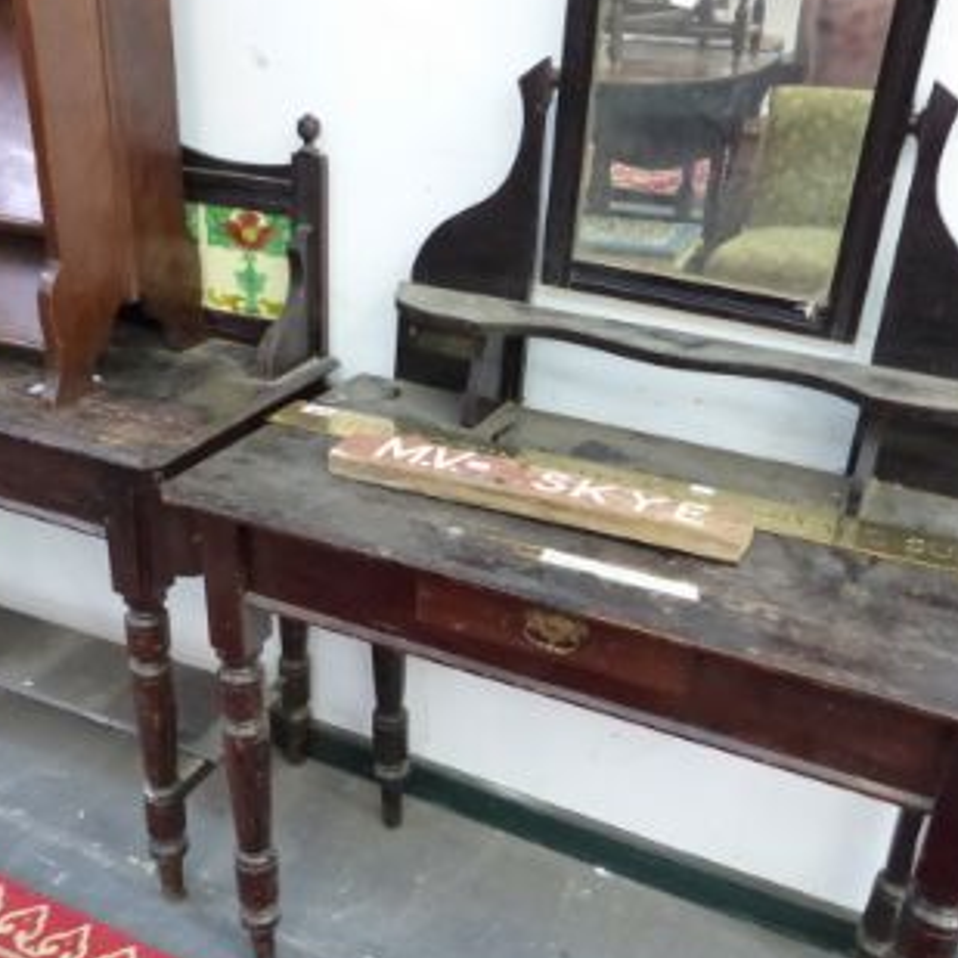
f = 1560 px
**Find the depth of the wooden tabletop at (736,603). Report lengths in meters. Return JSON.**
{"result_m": 1.54}

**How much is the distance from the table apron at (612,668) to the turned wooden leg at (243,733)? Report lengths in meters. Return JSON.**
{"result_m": 0.55}

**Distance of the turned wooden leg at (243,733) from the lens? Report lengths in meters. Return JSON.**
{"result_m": 1.92}

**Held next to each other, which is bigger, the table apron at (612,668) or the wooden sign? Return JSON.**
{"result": "table apron"}

